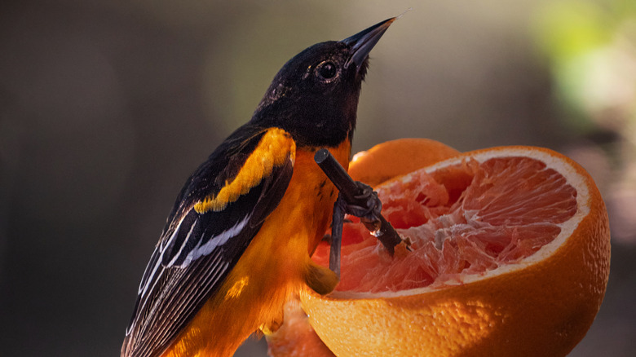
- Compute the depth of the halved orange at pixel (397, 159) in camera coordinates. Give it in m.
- approx. 0.198 metres
